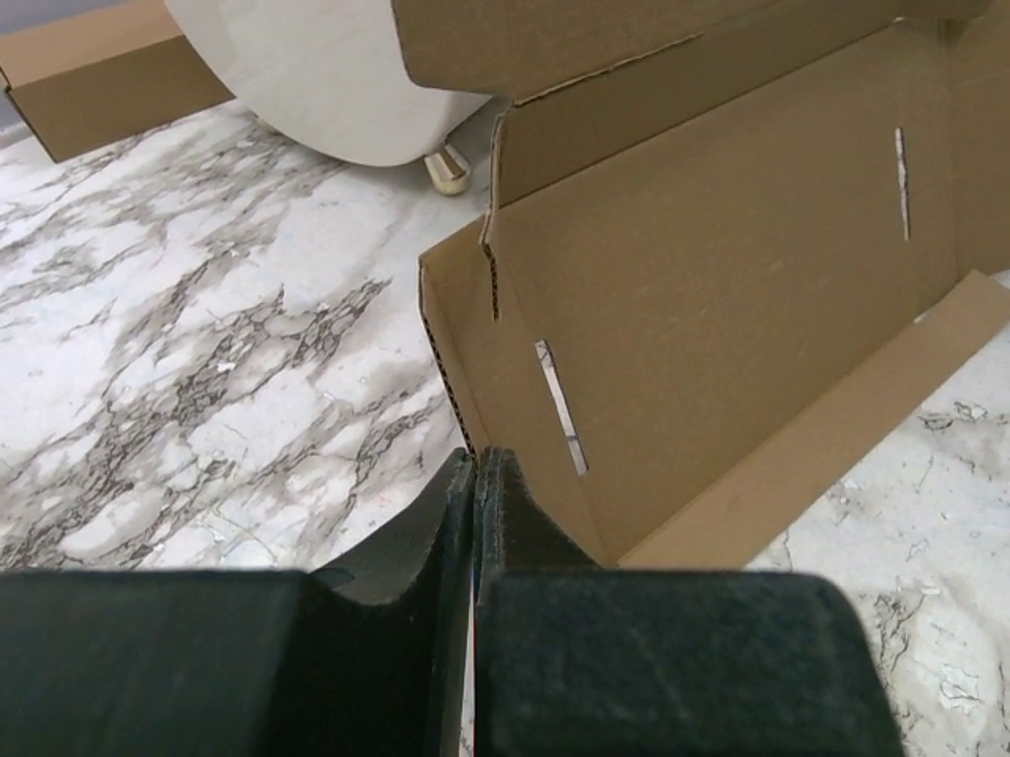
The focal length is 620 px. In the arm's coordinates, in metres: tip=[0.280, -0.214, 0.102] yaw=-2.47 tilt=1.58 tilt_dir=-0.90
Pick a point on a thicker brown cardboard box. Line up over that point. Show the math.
Thicker brown cardboard box: pixel (742, 188)
Spot straight below the gripper: (507, 606)
Gap right in the image: about 0.090 m
Gap up in the image: about 0.110 m
Image right, in the arm's axes = (cos(yaw), sin(yaw)) = (cos(-2.47), sin(-2.47)) = (-0.783, -0.622)
Image up, in the arm's axes = (-sin(yaw), cos(yaw)) = (0.622, -0.783)
Move = gap right * image right + gap up * image up = 0.090 * (-0.783, -0.622) + 0.110 * (0.622, -0.783) = (-0.002, -0.142) m
New position = tip + move = (0.280, -0.214) + (-0.002, -0.142) = (0.278, -0.356) m
Length of the move = sqrt((-0.002)^2 + (-0.142)^2) = 0.142 m
Lined up already (within 0.02 m)? 0.142 >= 0.02, so no
